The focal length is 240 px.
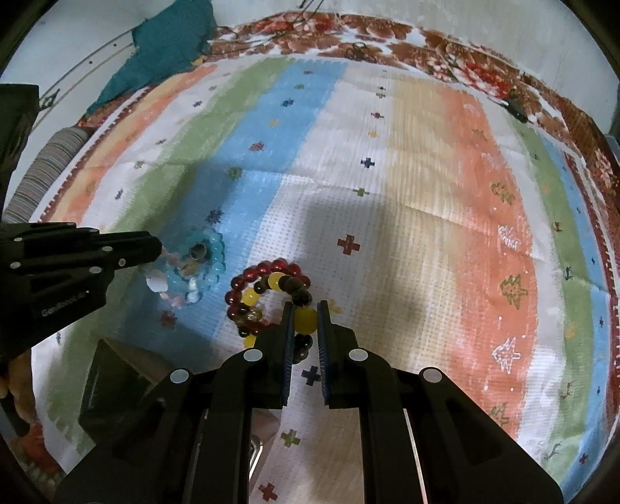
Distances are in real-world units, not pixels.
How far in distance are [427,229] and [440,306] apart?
7.5cm

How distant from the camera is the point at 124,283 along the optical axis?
0.203 meters

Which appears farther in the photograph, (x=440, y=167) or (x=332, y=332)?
(x=440, y=167)

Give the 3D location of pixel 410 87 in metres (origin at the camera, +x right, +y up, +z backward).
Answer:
(0.196, 0.321, -0.349)

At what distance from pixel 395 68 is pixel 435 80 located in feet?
0.315

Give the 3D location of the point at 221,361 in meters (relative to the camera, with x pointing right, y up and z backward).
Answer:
(-0.074, -0.090, -0.174)

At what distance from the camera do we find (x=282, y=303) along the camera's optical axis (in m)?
0.192

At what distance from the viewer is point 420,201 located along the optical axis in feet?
0.744

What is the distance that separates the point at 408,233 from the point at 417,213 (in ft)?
0.092

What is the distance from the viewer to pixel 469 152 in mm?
266

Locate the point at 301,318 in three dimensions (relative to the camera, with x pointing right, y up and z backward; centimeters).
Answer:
(-0.4, -3.2, -11.2)

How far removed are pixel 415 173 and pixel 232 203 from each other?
0.679ft

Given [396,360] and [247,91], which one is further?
[247,91]

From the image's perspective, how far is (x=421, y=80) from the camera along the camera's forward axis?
370 mm

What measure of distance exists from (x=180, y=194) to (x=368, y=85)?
36.5 cm

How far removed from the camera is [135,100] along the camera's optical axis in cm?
43.9

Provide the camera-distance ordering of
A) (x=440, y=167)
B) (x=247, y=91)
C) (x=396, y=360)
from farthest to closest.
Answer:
(x=247, y=91) > (x=440, y=167) > (x=396, y=360)

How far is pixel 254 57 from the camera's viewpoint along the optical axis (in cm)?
44.7

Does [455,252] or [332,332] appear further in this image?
[455,252]

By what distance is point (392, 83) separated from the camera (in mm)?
354

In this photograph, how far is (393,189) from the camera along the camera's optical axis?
0.234 meters

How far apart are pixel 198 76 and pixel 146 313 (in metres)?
0.570

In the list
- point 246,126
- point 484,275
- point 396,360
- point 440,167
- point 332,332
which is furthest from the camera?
point 246,126
